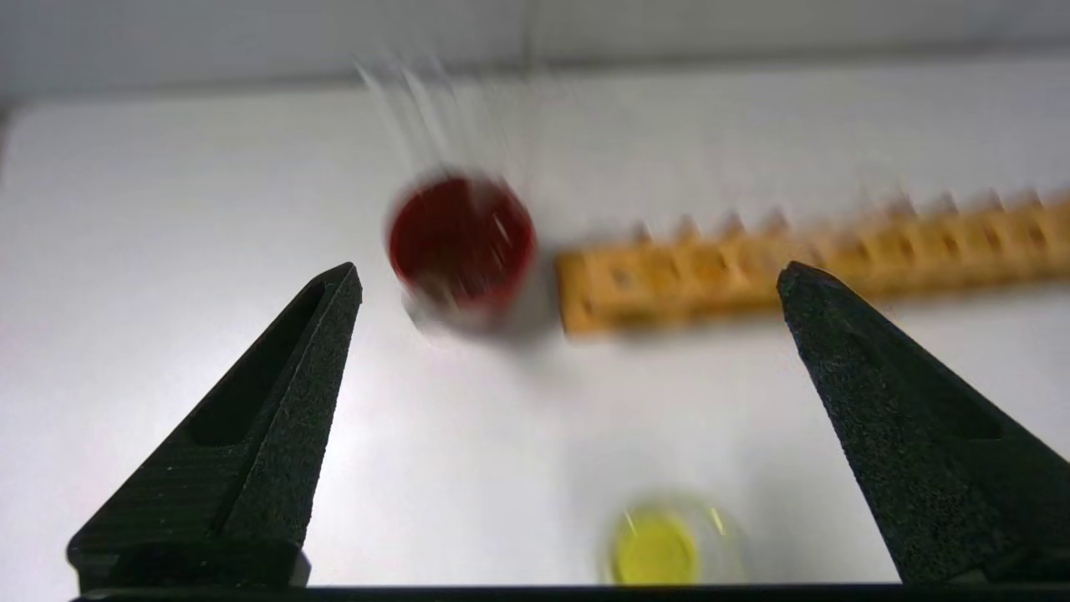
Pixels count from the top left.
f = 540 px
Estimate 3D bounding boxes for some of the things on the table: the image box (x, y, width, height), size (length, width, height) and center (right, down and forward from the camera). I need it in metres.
clear container: [355, 59, 183, 271], [0.236, 0.123, 0.094], [-0.047, -0.096, 0.361] m
red cup: [389, 175, 148, 152], [0.081, 0.080, 0.094], [-0.044, -0.020, 0.340] m

